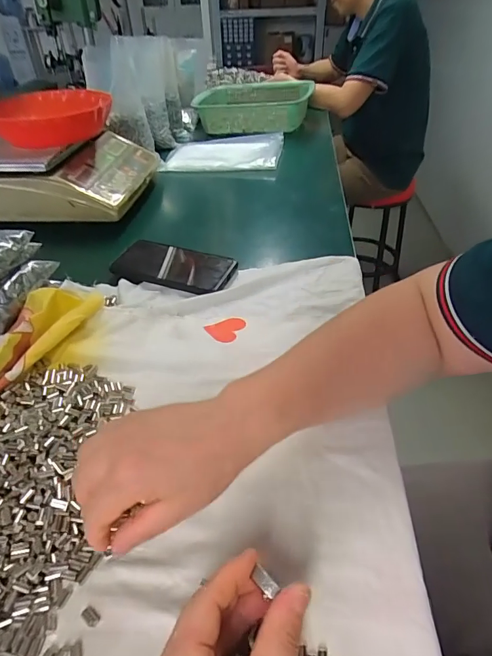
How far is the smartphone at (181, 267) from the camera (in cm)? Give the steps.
Edges: (117, 257), (229, 279)
True size across the view ≈ 15.5 cm
Apparent size = √((229 - 117)² + (279 - 257)²) = 114 px
Focal length ≈ 410 px
Depth = focal length × true size / apparent size = 410 × 15.5 / 114 = 55.7 cm
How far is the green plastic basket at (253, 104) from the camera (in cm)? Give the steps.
Edges: (192, 107), (308, 103)
True size across the view ≈ 30.2 cm
Apparent size = √((308 - 192)² + (107 - 103)²) = 116 px
Depth = focal length × true size / apparent size = 410 × 30.2 / 116 = 106.7 cm
